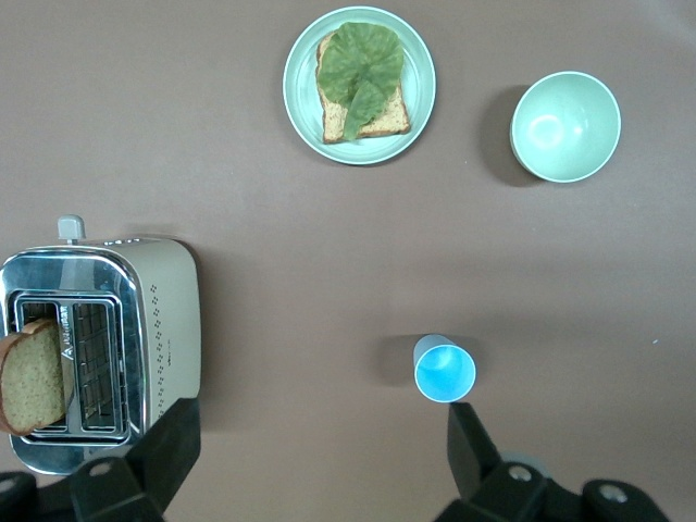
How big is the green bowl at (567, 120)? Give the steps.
True span ≈ 13.5 cm
Opposite edges: (565, 72), (565, 182)
Span in pixels = 182 - 72 = 110 px
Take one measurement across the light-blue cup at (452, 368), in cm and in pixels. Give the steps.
True span ≈ 8.2 cm
Opposite edges: (414, 368), (475, 368)
Span in pixels = 475 - 414 = 61 px
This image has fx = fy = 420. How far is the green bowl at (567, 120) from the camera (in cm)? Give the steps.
Distance = focal length × true span / span in pixels = 420 × 13.5 / 110 = 51.5 cm
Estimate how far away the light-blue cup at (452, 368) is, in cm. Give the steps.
Distance = focal length × true span / span in pixels = 420 × 8.2 / 61 = 56.5 cm
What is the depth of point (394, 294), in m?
0.604
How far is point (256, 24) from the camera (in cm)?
55.9
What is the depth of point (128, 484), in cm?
10.4
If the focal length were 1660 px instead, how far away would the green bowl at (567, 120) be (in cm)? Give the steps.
Distance = focal length × true span / span in pixels = 1660 × 13.5 / 110 = 203.7 cm
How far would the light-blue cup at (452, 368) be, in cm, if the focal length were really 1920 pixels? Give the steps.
Distance = focal length × true span / span in pixels = 1920 × 8.2 / 61 = 258.1 cm
